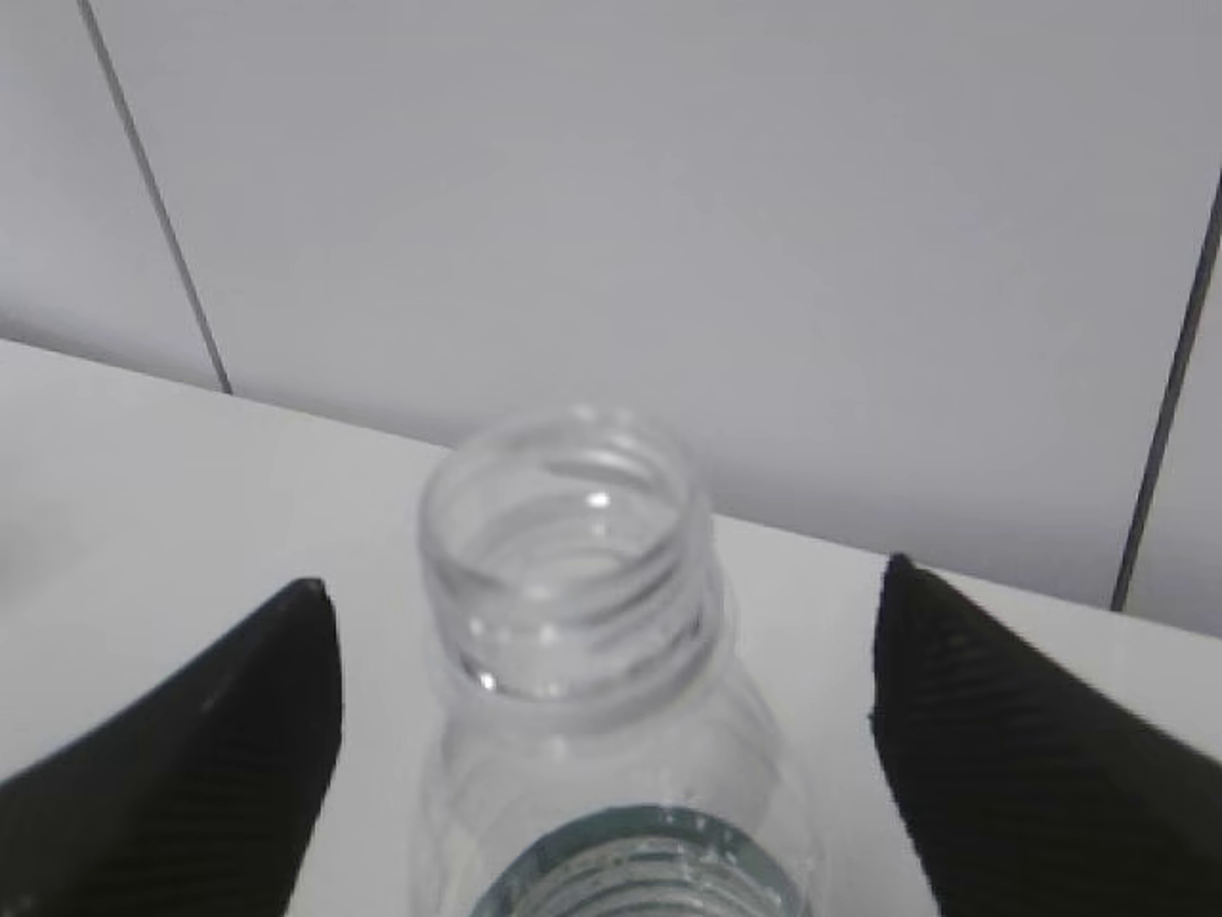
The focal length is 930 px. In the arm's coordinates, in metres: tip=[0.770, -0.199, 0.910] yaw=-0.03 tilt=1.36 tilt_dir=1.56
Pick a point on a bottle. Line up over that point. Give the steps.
Bottle: at (608, 774)
Where the gripper would land: (641, 911)
Offset right in the picture ~ -0.011 m
Offset up in the picture ~ 0.076 m
Picture right, in the arm's axes = (cos(yaw), sin(yaw)) = (cos(-0.03), sin(-0.03)) = (1.000, -0.030)
Picture up, in the arm's axes = (-sin(yaw), cos(yaw)) = (0.030, 1.000)
Move = offset right * picture right + offset up * picture up = -0.011 * (1.000, -0.030) + 0.076 * (0.030, 1.000) = (-0.009, 0.076) m
Goal = tip + move = (0.770, -0.199) + (-0.009, 0.076) = (0.761, -0.123) m
Distance to move = sqrt((-0.009)**2 + 0.076**2) = 0.077 m
Lined up before the move (within 0.02 m)? 0.077 >= 0.02, so no
